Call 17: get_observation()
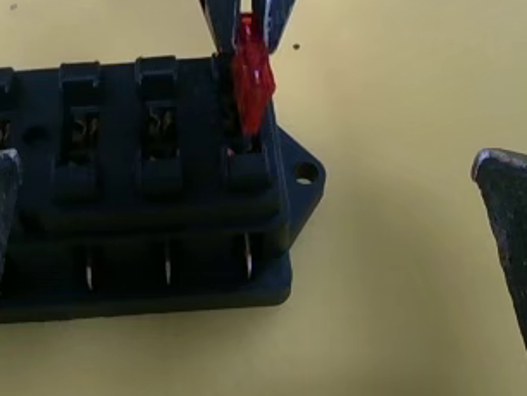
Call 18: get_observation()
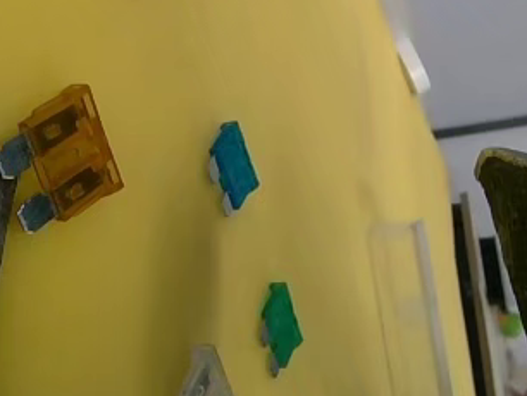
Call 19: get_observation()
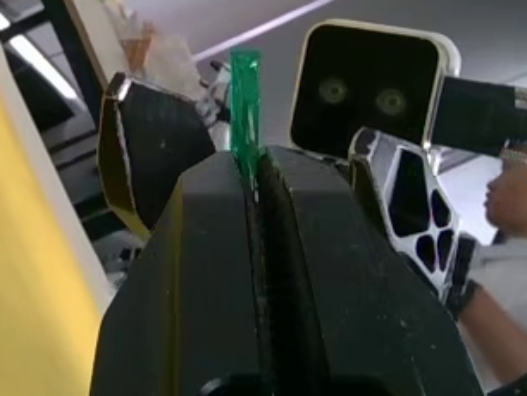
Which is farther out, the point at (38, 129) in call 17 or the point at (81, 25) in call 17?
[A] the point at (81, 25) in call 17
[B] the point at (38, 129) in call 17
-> A
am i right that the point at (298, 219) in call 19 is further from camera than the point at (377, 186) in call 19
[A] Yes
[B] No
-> B
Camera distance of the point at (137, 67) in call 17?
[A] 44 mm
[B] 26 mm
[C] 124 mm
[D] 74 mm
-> C
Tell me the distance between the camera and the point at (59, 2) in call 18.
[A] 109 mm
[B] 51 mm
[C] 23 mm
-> A
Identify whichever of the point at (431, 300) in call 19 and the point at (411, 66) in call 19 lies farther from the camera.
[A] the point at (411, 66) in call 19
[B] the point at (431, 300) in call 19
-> A
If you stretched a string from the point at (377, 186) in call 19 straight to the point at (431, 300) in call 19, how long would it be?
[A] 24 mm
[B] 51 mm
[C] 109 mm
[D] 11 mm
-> C
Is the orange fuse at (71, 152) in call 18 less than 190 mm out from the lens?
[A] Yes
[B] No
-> A
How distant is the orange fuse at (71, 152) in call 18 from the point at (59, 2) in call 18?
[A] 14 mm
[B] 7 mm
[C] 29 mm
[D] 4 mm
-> C
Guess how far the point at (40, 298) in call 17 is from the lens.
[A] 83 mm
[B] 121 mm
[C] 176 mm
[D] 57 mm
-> B
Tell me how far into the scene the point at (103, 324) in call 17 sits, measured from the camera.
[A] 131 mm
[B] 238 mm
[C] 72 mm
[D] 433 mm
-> A
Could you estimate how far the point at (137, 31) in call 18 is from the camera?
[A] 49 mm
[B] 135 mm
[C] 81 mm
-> B
